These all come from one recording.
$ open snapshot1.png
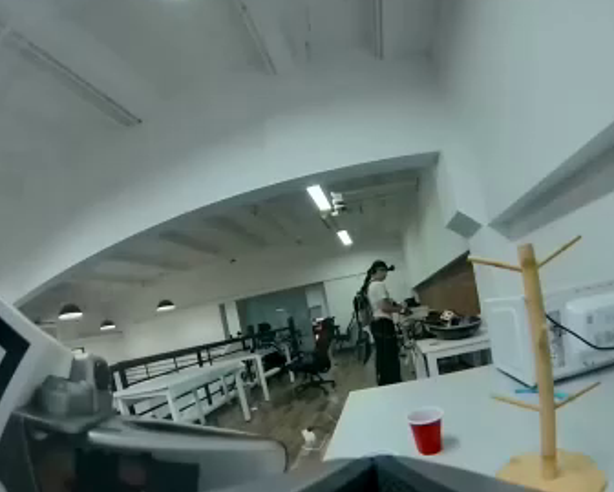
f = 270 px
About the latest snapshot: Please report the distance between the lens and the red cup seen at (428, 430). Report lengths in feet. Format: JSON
{"estimate_ft": 1.2}
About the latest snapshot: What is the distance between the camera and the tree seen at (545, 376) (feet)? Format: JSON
{"estimate_ft": 0.7}
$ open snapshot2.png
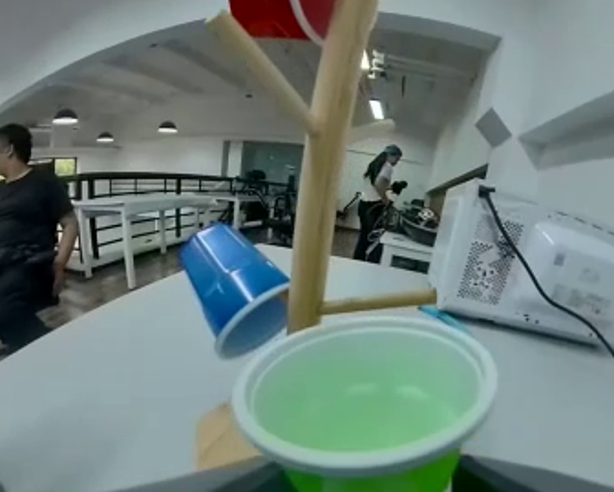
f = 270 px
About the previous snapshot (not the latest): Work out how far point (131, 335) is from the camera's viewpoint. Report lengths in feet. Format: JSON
{"estimate_ft": 18.3}
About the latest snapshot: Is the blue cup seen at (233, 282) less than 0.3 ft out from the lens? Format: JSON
{"estimate": false}
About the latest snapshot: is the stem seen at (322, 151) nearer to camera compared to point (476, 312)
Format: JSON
{"estimate": true}
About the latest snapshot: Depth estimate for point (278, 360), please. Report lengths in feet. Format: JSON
{"estimate_ft": 0.3}
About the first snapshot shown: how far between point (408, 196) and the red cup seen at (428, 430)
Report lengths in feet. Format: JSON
{"estimate_ft": 15.5}
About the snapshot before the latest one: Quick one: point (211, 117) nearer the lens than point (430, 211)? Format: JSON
{"estimate": true}
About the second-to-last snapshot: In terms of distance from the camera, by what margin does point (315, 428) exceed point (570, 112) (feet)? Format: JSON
{"estimate_ft": 5.2}
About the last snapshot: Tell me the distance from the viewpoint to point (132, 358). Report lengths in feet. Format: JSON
{"estimate_ft": 0.9}
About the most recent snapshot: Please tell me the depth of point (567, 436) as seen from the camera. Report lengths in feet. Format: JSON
{"estimate_ft": 0.5}
